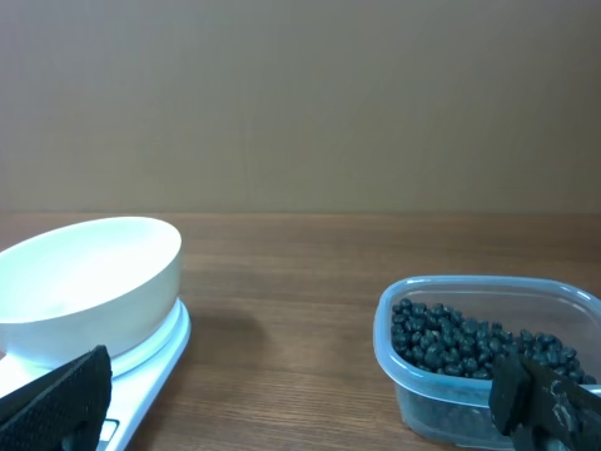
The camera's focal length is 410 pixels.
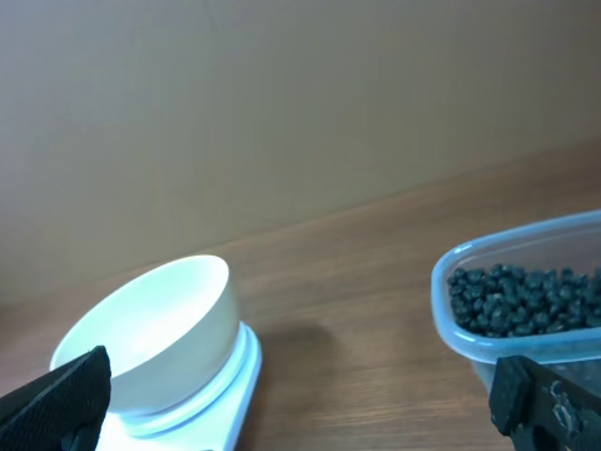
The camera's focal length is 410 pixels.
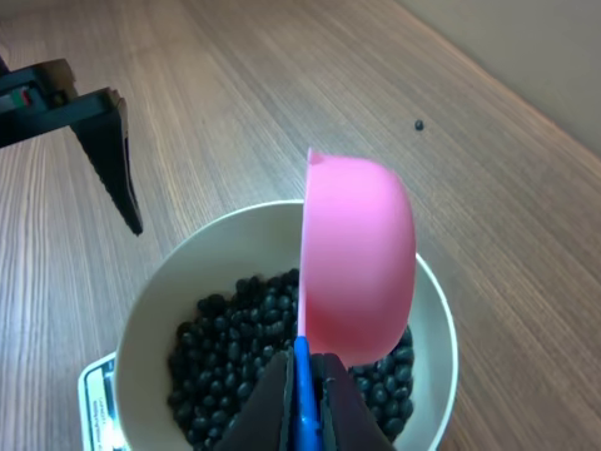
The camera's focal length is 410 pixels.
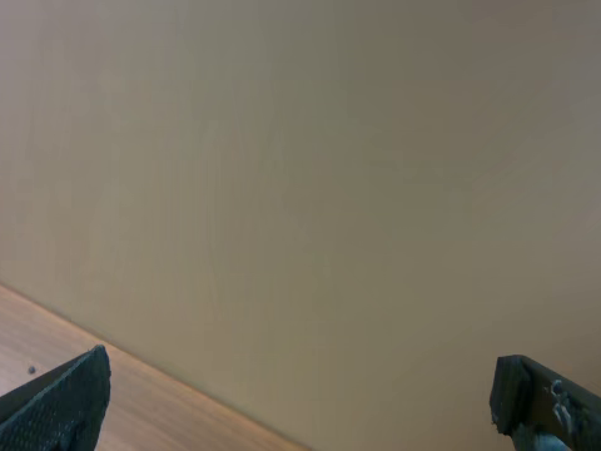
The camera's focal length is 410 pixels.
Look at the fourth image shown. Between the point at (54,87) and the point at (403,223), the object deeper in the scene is the point at (54,87).
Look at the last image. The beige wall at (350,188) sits 510 millimeters from the camera.
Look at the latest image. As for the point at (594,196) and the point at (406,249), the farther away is the point at (406,249).
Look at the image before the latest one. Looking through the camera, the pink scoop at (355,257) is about 122 millimeters away.
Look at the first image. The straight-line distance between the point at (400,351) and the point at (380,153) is 370 millimeters.
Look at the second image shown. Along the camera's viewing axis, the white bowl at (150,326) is 428 millimeters out.
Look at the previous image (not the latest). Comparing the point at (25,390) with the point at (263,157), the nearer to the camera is the point at (25,390).
